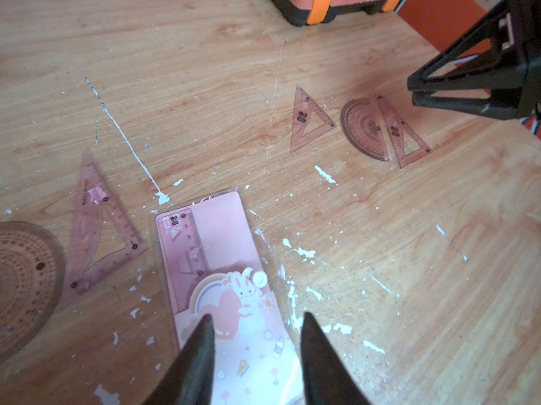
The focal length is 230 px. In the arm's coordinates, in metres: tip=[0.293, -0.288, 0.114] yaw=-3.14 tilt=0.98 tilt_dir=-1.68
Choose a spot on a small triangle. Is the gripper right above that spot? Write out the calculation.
Small triangle: pixel (307, 118)
Where the gripper would land: (233, 327)
Error right in the picture ~ 0.085 m
Error up in the picture ~ 0.222 m
Picture right, in the arm's axes = (cos(yaw), sin(yaw)) = (cos(-3.14), sin(-3.14)) = (-1.000, -0.002)
Picture up, in the arm's axes = (-sin(yaw), cos(yaw)) = (0.002, -1.000)
Move = error right * picture right + error up * picture up = 0.085 * (-1.000, -0.002) + 0.222 * (0.002, -1.000) = (-0.085, -0.222) m
Target = tip + move = (0.293, -0.288) + (-0.085, -0.222) = (0.208, -0.510) m
Distance to move = sqrt((-0.085)**2 + (-0.222)**2) = 0.238 m
Lined up (within 0.02 m)? 0.238 >= 0.02, so no
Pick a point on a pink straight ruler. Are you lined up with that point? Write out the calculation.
Pink straight ruler: pixel (184, 245)
Where the gripper would land: (233, 327)
Error right in the picture ~ -0.046 m
Error up in the picture ~ 0.059 m
Picture right, in the arm's axes = (cos(yaw), sin(yaw)) = (cos(-3.14), sin(-3.14)) = (-1.000, -0.002)
Picture up, in the arm's axes = (-sin(yaw), cos(yaw)) = (0.002, -1.000)
Move = error right * picture right + error up * picture up = -0.046 * (-1.000, -0.002) + 0.059 * (0.002, -1.000) = (0.046, -0.059) m
Target = tip + move = (0.293, -0.288) + (0.046, -0.059) = (0.339, -0.347) m
Distance to move = sqrt(0.046**2 + (-0.059)**2) = 0.075 m
Lined up (within 0.02 m)? 0.075 >= 0.02, so no
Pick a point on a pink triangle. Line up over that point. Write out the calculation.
Pink triangle: pixel (102, 228)
Where the gripper would land: (233, 327)
Error right in the picture ~ -0.115 m
Error up in the picture ~ 0.068 m
Picture right, in the arm's axes = (cos(yaw), sin(yaw)) = (cos(-3.14), sin(-3.14)) = (-1.000, -0.002)
Picture up, in the arm's axes = (-sin(yaw), cos(yaw)) = (0.002, -1.000)
Move = error right * picture right + error up * picture up = -0.115 * (-1.000, -0.002) + 0.068 * (0.002, -1.000) = (0.115, -0.068) m
Target = tip + move = (0.293, -0.288) + (0.115, -0.068) = (0.408, -0.356) m
Distance to move = sqrt(0.115**2 + (-0.068)**2) = 0.134 m
Already lined up (within 0.02 m)? 0.134 >= 0.02, so no
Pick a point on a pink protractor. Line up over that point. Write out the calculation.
Pink protractor: pixel (363, 129)
Where the gripper would land: (233, 327)
Error right in the picture ~ 0.163 m
Error up in the picture ~ 0.219 m
Picture right, in the arm's axes = (cos(yaw), sin(yaw)) = (cos(-3.14), sin(-3.14)) = (-1.000, -0.002)
Picture up, in the arm's axes = (-sin(yaw), cos(yaw)) = (0.002, -1.000)
Move = error right * picture right + error up * picture up = 0.163 * (-1.000, -0.002) + 0.219 * (0.002, -1.000) = (-0.163, -0.219) m
Target = tip + move = (0.293, -0.288) + (-0.163, -0.219) = (0.130, -0.507) m
Distance to move = sqrt((-0.163)**2 + (-0.219)**2) = 0.273 m
Already lined up (within 0.02 m)? 0.273 >= 0.02, so no
